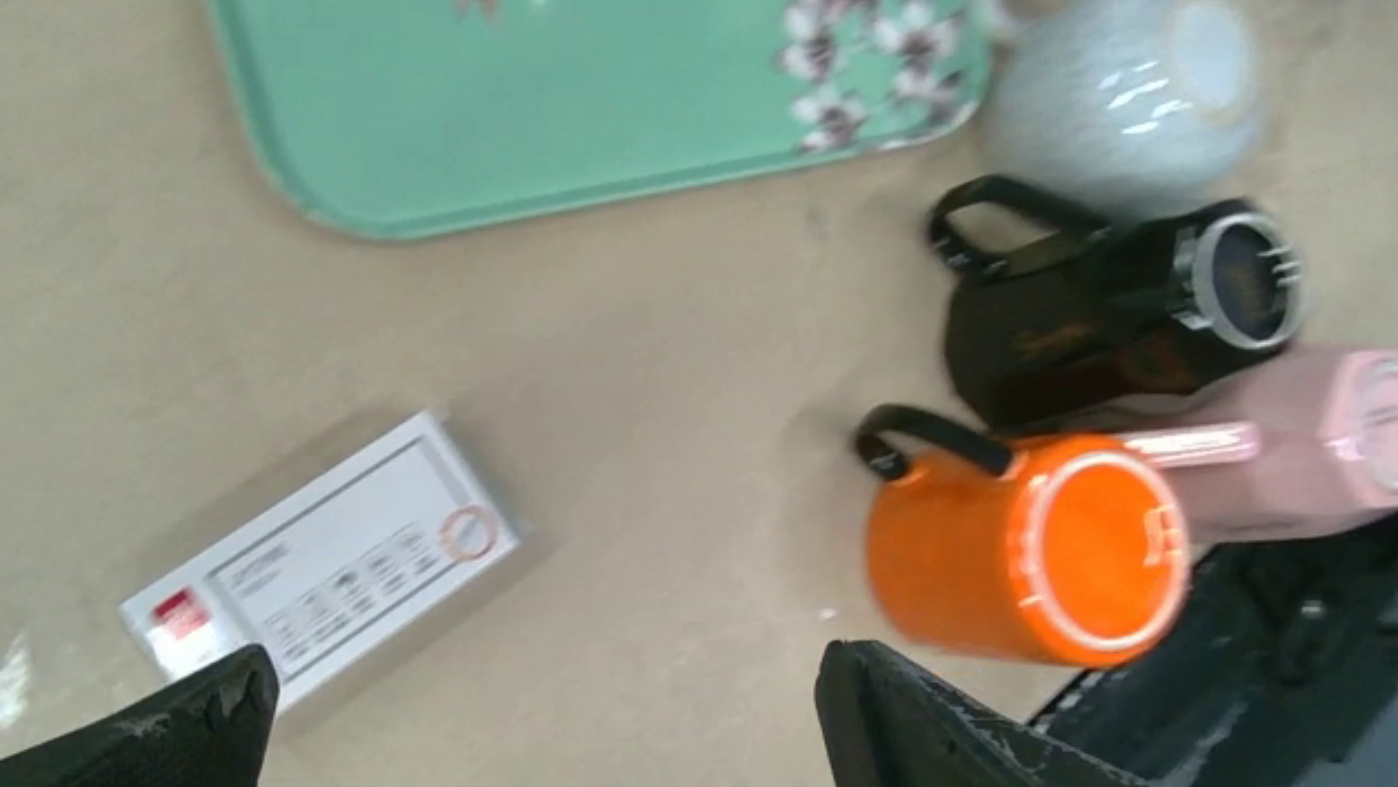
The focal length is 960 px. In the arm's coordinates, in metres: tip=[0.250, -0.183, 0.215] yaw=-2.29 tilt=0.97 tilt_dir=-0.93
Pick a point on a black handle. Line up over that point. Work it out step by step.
Black handle: pixel (932, 427)
Where the gripper would land: (430, 629)
Gap right in the picture ≈ 0.171 m
Gap up in the picture ≈ 0.072 m
Picture right, in the arm's axes = (cos(yaw), sin(yaw)) = (cos(-2.29), sin(-2.29)) = (-0.659, -0.752)
Picture up, in the arm's axes = (-sin(yaw), cos(yaw)) = (0.752, -0.659)
Move = gap right × picture right + gap up × picture up = 0.171 × (-0.659, -0.752) + 0.072 × (0.752, -0.659) = (-0.059, -0.176) m
New position = tip + move = (0.250, -0.183) + (-0.059, -0.176) = (0.191, -0.359) m
Length of the move = √((-0.059)² + (-0.176)²) = 0.186 m
Lined up already (within 0.02 m)? 0.186 ≥ 0.02, so no
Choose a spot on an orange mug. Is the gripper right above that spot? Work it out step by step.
Orange mug: pixel (1023, 543)
Where the gripper would land: (430, 629)
Gap right in the picture ≈ 0.188 m
Gap up in the picture ≈ 0.030 m
Picture right, in the arm's axes = (cos(yaw), sin(yaw)) = (cos(-2.29), sin(-2.29)) = (-0.659, -0.752)
Picture up, in the arm's axes = (-sin(yaw), cos(yaw)) = (0.752, -0.659)
Move = gap right × picture right + gap up × picture up = 0.188 × (-0.659, -0.752) + 0.030 × (0.752, -0.659) = (-0.101, -0.161) m
New position = tip + move = (0.250, -0.183) + (-0.101, -0.161) = (0.149, -0.344) m
Length of the move = √((-0.101)² + (-0.161)²) = 0.190 m
Lined up (within 0.02 m)? 0.190 ≥ 0.02, so no
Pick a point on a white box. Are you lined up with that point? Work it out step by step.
White box: pixel (390, 532)
Where the gripper would land: (430, 629)
Gap right in the picture ≈ -0.017 m
Gap up in the picture ≈ 0.032 m
Picture right, in the arm's axes = (cos(yaw), sin(yaw)) = (cos(-2.29), sin(-2.29)) = (-0.659, -0.752)
Picture up, in the arm's axes = (-sin(yaw), cos(yaw)) = (0.752, -0.659)
Move = gap right × picture right + gap up × picture up = -0.017 × (-0.659, -0.752) + 0.032 × (0.752, -0.659) = (0.035, -0.008) m
New position = tip + move = (0.250, -0.183) + (0.035, -0.008) = (0.285, -0.191) m
Length of the move = √(0.035² + (-0.008)²) = 0.036 m
Lined up (within 0.02 m)? 0.036 ≥ 0.02, so no
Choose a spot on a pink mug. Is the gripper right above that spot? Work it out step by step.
Pink mug: pixel (1305, 450)
Where the gripper would land: (430, 629)
Gap right in the picture ≈ 0.299 m
Gap up in the picture ≈ 0.064 m
Picture right, in the arm's axes = (cos(yaw), sin(yaw)) = (cos(-2.29), sin(-2.29)) = (-0.659, -0.752)
Picture up, in the arm's axes = (-sin(yaw), cos(yaw)) = (0.752, -0.659)
Move = gap right × picture right + gap up × picture up = 0.299 × (-0.659, -0.752) + 0.064 × (0.752, -0.659) = (-0.149, -0.267) m
New position = tip + move = (0.250, -0.183) + (-0.149, -0.267) = (0.101, -0.450) m
Length of the move = √((-0.149)² + (-0.267)²) = 0.306 m
Lined up (within 0.02 m)? 0.306 ≥ 0.02, so no
